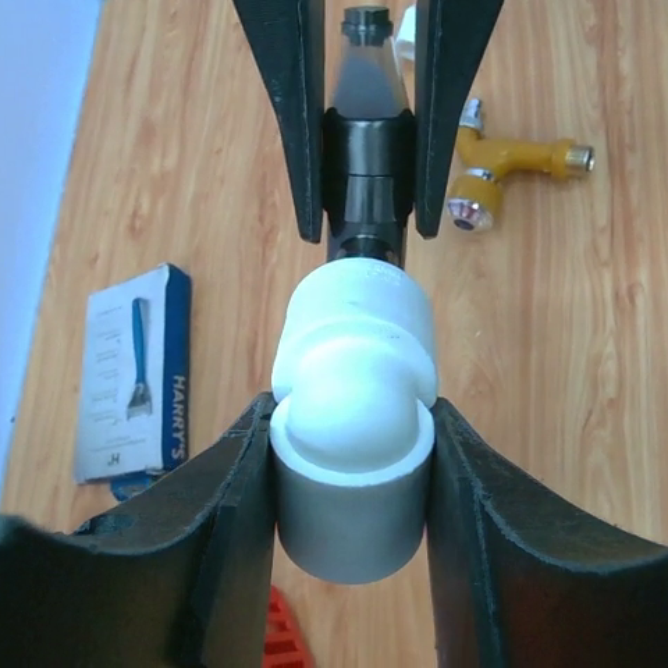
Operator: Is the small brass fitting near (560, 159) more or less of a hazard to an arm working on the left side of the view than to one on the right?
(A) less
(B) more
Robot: A
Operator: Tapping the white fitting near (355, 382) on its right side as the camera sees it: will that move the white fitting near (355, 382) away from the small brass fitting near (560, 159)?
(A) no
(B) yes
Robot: B
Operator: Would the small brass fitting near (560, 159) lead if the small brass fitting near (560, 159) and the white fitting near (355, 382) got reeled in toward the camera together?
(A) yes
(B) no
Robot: B
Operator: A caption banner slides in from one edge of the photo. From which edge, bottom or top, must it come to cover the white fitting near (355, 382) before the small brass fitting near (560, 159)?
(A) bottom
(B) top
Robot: A
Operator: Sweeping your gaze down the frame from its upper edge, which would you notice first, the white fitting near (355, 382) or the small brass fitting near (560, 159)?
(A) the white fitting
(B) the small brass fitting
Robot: B
